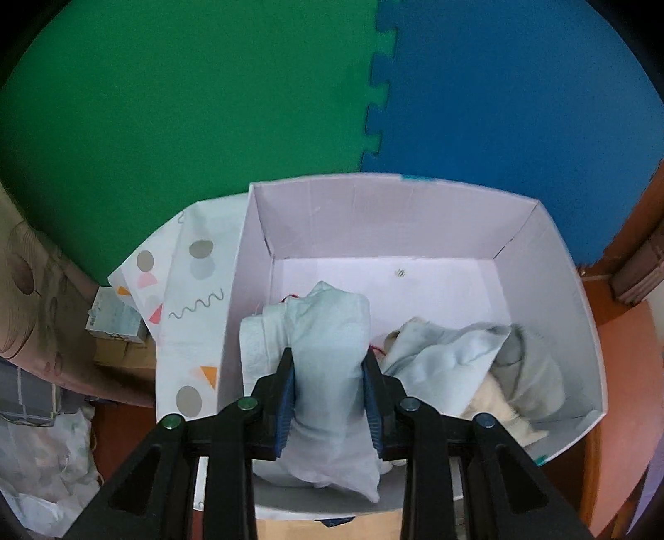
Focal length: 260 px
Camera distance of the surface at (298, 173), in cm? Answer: Somewhere near 33.9 centimetres.
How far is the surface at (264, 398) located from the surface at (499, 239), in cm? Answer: Roughly 29.9 centimetres in a straight line.
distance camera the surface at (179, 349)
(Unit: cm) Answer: The depth is 23.3 centimetres.
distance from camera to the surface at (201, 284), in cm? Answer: Around 26.9 centimetres.
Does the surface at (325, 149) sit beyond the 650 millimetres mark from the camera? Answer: no
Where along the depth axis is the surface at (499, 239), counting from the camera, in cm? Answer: About 25.2 centimetres.
